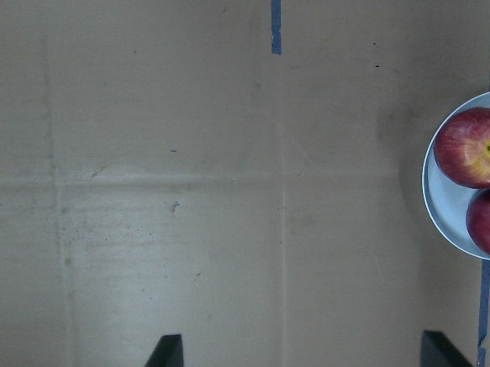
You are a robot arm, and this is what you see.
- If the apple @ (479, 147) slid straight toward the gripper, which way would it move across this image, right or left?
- left
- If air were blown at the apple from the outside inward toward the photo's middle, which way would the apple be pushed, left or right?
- left
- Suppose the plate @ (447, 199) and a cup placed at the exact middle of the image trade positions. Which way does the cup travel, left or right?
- right
